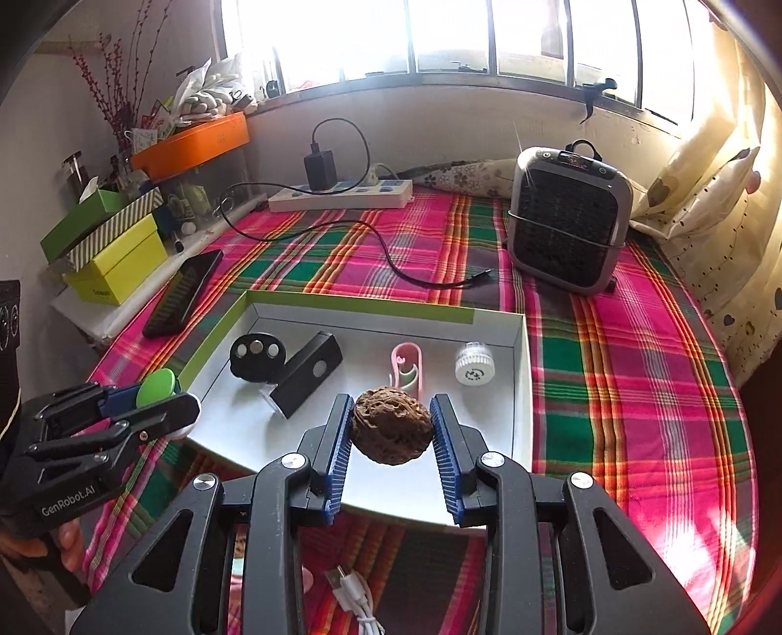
I want to know how far the small heater at 571,203 is from the power strip at 389,195. Answer: About 28.2cm.
Hey, how wide's the white cap at 473,360? Answer: About 2.5cm.
Checking: how far is the small heater from my camera right now? Answer: About 21.1cm.
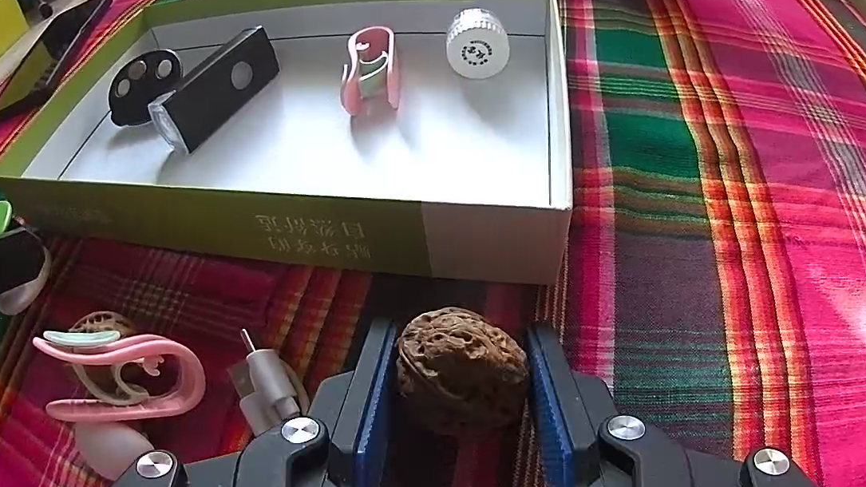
I want to know how far the pink clip at 369,74 is from the white cap at 475,38. Answer: About 4.7cm.
Checking: how far is the white cap at 475,38 from my camera right now? Answer: About 19.6cm.
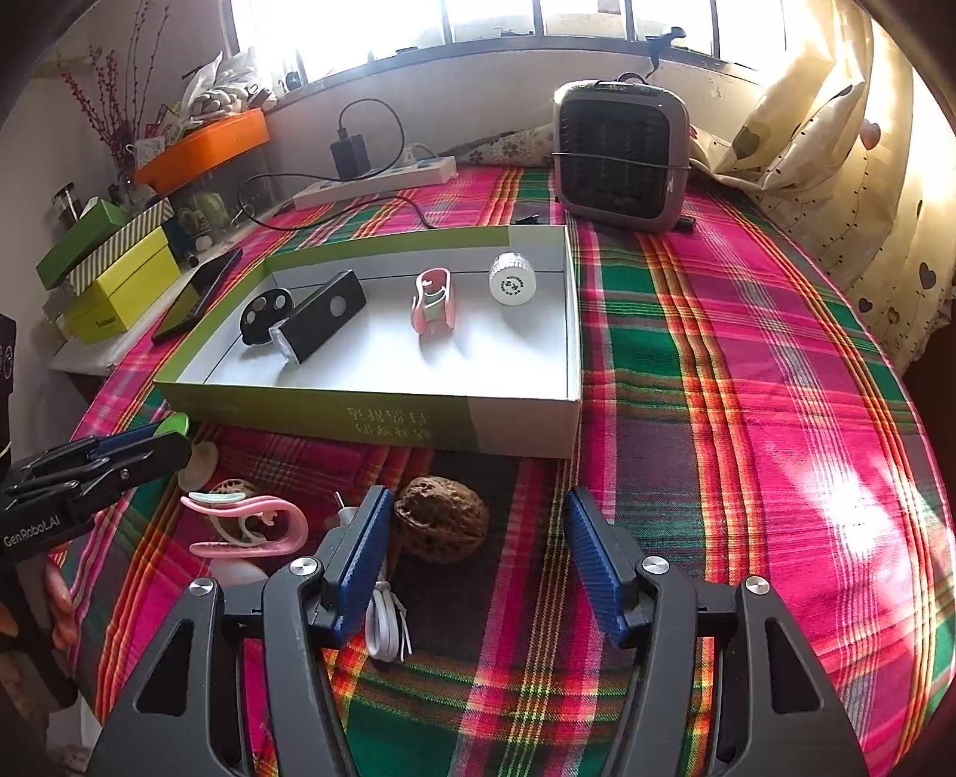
I want to know how far the white cap at 512,284 is from the small heater at 622,135. Answer: About 17.0cm.
Checking: how far is the small heater at 622,135 from my camera right now? Answer: About 21.5cm.
